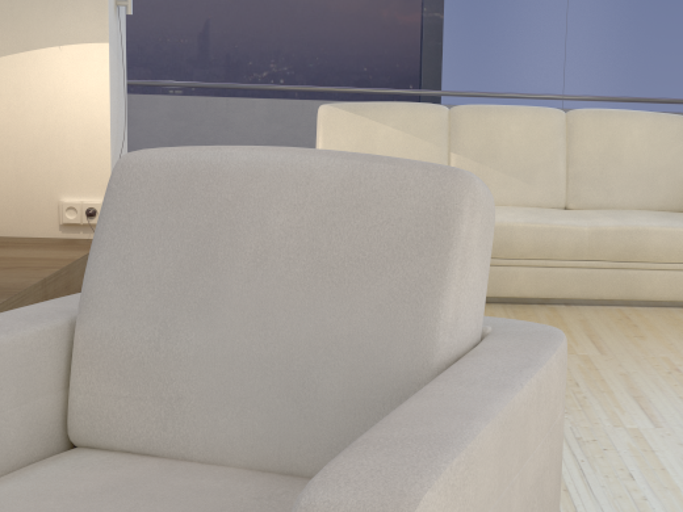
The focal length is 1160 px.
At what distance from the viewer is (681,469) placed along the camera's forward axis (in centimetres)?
293

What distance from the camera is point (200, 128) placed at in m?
9.34

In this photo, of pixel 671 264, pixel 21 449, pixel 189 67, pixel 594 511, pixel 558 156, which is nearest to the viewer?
pixel 21 449

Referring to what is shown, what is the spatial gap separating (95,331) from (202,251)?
219mm

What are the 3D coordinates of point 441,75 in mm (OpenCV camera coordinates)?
(701, -1257, 8100)

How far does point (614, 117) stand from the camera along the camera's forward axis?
562 cm

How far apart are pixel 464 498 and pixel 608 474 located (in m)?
1.73

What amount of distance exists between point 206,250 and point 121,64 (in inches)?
165

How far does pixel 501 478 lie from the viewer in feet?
4.70

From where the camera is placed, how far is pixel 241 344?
1.78 meters

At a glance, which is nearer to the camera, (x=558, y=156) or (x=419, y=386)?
(x=419, y=386)

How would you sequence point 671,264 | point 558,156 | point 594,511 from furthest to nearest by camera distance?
point 558,156 > point 671,264 > point 594,511

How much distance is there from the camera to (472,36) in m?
8.04

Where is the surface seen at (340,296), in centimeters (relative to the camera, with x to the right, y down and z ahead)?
(0, 6, 174)

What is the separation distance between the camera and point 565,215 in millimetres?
5227

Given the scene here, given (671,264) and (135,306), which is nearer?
(135,306)

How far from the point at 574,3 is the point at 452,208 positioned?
663 centimetres

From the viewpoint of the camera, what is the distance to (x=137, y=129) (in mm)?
9354

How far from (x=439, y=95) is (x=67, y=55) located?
319 cm

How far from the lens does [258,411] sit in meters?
1.76

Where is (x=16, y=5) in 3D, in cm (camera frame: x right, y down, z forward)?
(-149, -115, 558)

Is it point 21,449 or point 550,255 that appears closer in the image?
point 21,449

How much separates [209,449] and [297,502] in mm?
638
